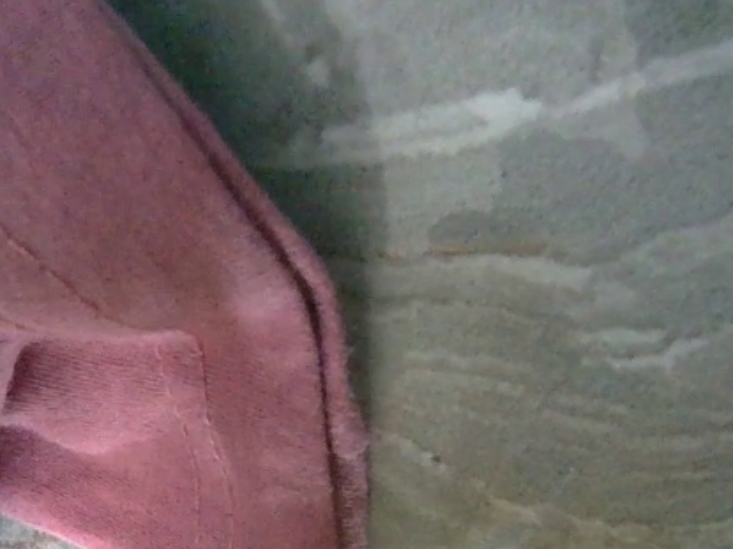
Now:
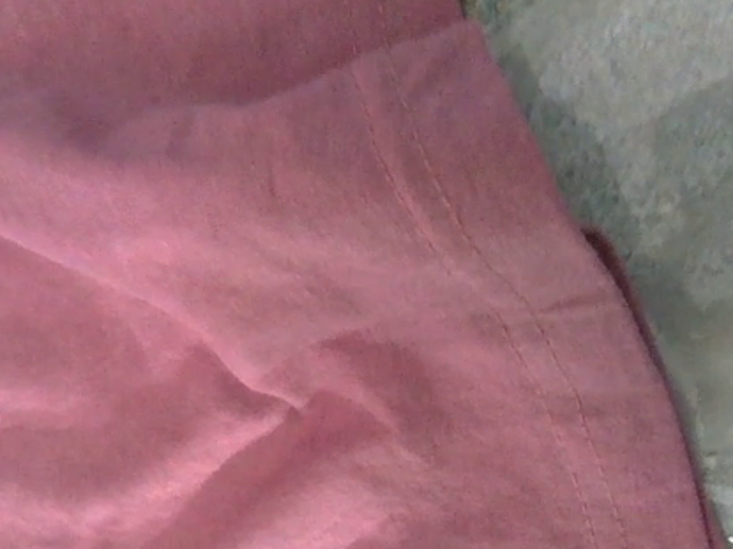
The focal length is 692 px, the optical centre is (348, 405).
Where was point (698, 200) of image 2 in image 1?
out of view
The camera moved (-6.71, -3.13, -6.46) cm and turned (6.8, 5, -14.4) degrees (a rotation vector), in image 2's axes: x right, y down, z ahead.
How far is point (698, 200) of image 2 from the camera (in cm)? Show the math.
In image 1: out of view, so can't triangulate
Depth by eye ≈ 11.2 cm
